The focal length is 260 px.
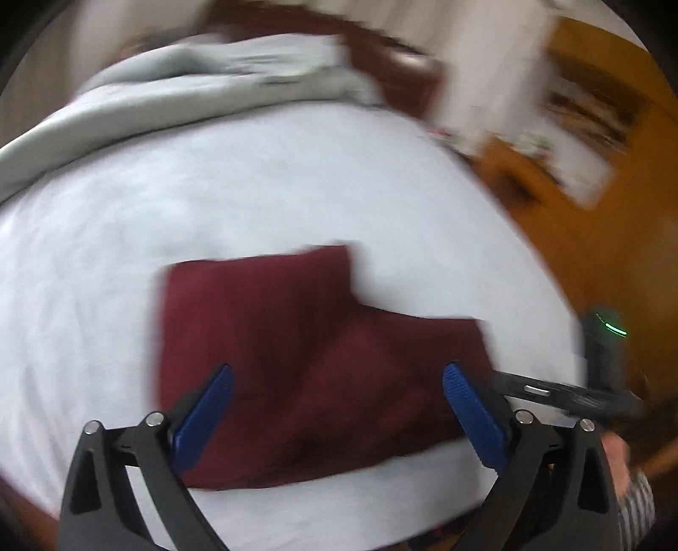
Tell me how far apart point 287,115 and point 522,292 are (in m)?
0.891

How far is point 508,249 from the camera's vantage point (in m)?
0.621

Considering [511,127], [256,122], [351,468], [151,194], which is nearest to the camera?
[351,468]

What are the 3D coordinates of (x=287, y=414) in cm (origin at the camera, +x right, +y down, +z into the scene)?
(-3.7, 9.6, 18.0)

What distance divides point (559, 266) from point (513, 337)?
5.038 ft

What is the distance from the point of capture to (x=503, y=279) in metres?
0.502

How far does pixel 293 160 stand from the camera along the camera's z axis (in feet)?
1.734

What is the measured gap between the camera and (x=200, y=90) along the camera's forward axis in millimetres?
475

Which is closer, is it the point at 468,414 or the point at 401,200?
the point at 468,414

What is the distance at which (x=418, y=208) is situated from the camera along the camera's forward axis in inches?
22.33

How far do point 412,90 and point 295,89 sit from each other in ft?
4.019

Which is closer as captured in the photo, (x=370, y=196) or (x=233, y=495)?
(x=233, y=495)

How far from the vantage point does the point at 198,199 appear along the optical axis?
1.101 feet

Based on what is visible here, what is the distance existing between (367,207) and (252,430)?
43.3 centimetres

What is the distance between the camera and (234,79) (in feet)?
1.887

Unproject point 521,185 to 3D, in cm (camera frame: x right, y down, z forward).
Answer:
(151.8, -84.0, 163.3)

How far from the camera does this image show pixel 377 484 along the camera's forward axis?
18.7cm

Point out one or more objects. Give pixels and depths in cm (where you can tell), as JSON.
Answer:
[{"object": "grey duvet", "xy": [191, 85], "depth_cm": 45.6}, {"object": "dark wooden headboard", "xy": [403, 72], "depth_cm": 136.9}, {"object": "pale blue bed sheet", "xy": [127, 237], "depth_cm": 24.5}, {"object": "dark red pants", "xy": [305, 365]}]
